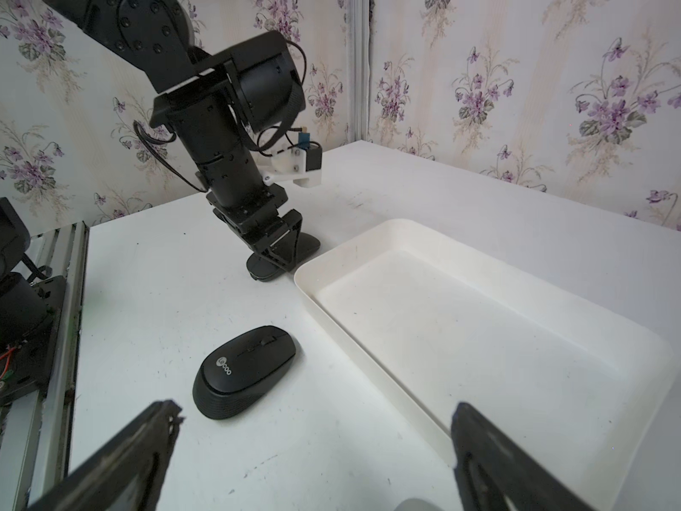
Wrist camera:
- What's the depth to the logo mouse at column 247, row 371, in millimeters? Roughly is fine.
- 255 mm
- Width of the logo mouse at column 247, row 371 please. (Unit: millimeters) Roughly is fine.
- 59 mm
